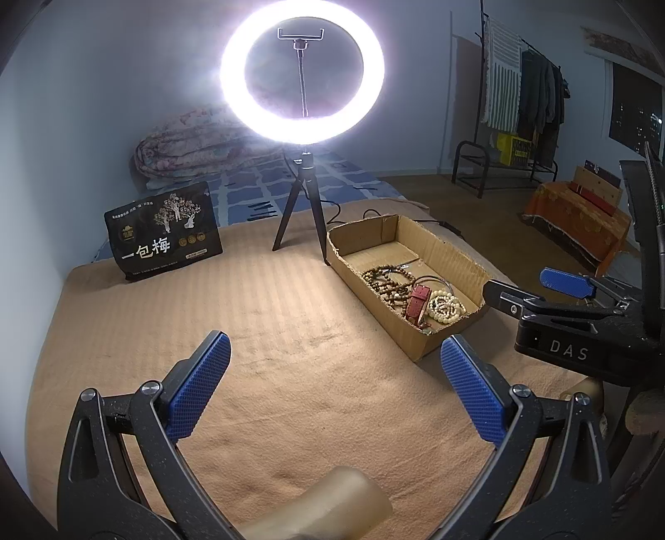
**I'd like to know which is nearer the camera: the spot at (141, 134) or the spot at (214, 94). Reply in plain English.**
The spot at (141, 134).

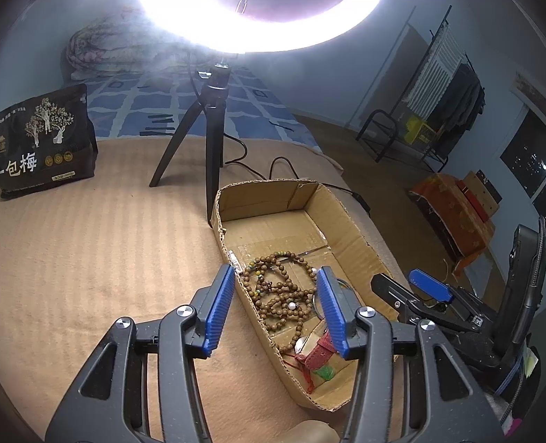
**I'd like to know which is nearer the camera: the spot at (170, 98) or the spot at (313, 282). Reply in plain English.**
The spot at (313, 282).

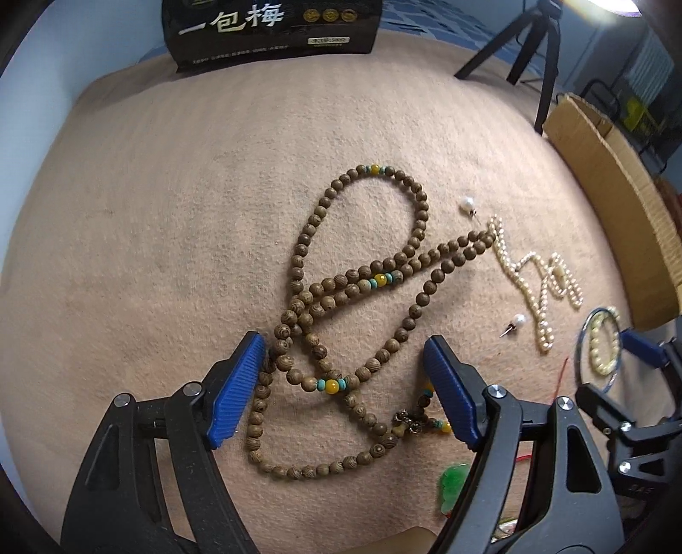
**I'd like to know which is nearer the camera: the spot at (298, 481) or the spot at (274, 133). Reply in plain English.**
The spot at (298, 481).

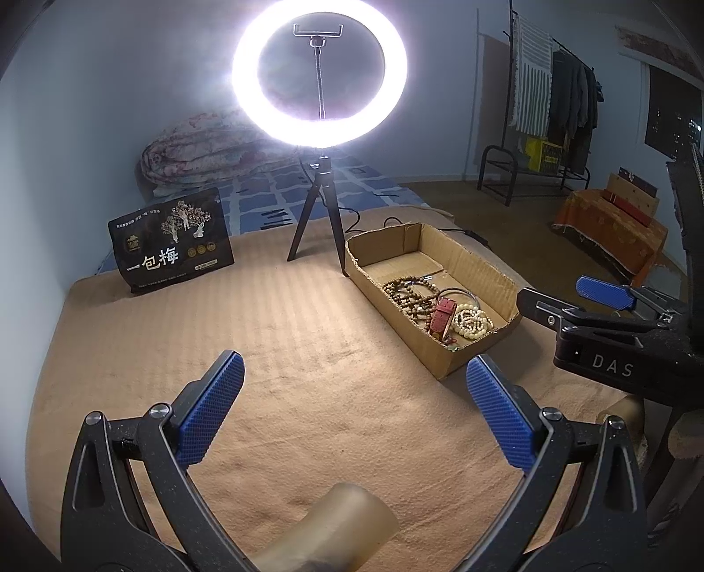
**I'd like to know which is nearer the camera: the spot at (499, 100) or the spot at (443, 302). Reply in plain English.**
The spot at (443, 302).

